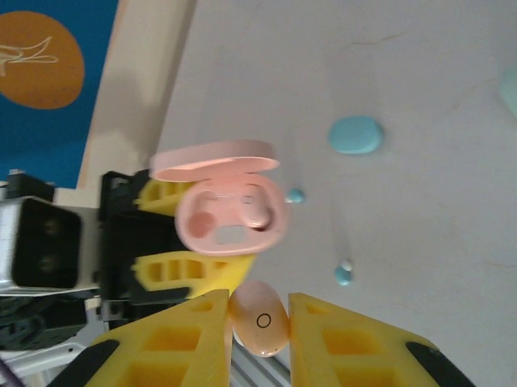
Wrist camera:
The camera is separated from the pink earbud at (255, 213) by 15.0 centimeters.
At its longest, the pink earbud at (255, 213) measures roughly 2.1 centimeters.
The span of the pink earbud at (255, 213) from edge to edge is 1.3 centimeters.
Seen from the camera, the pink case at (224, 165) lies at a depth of 14.2 centimeters.
